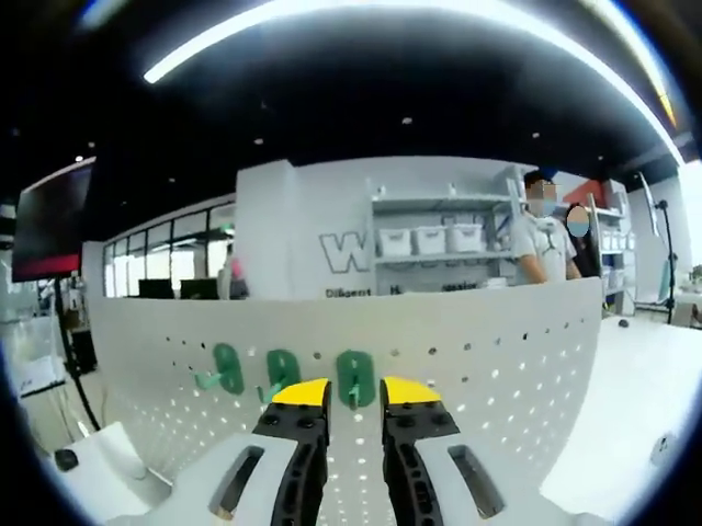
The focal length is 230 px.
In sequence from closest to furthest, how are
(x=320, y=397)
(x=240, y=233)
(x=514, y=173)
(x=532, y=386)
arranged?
1. (x=320, y=397)
2. (x=532, y=386)
3. (x=514, y=173)
4. (x=240, y=233)

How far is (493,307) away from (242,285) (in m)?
2.757

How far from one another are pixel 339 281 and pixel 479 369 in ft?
8.368

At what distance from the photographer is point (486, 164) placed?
2480mm

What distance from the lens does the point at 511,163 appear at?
2539 mm

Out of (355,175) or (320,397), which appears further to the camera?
(355,175)

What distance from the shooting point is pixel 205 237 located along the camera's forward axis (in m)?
3.331

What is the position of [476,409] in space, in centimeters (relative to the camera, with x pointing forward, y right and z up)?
(13.9, 9.3, -10.7)

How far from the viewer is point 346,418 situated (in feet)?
0.481

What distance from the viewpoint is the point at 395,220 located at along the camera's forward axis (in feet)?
8.322

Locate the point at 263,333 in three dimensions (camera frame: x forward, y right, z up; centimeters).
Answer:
(15.1, -6.5, -4.4)

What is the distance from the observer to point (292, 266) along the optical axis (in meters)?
2.659

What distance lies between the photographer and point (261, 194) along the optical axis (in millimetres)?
2569

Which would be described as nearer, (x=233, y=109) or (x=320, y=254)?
(x=233, y=109)

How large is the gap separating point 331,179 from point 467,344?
9.337 feet

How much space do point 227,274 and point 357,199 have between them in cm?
173.9

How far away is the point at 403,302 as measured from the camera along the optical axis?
144 millimetres
